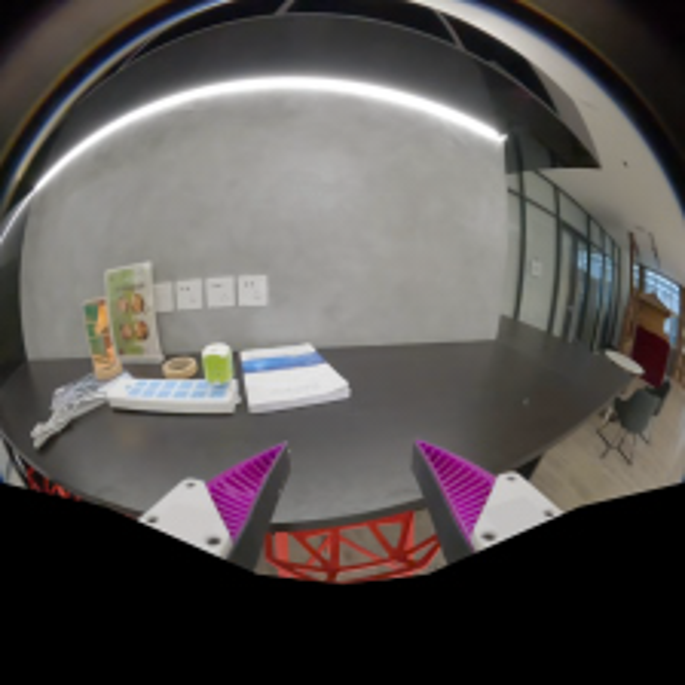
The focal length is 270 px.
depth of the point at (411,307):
88.9 centimeters
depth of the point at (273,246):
72.9 centimeters
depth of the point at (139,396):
43.4 centimeters
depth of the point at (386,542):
48.5 centimeters
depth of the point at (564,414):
45.6 centimeters
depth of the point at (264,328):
79.8 centimeters
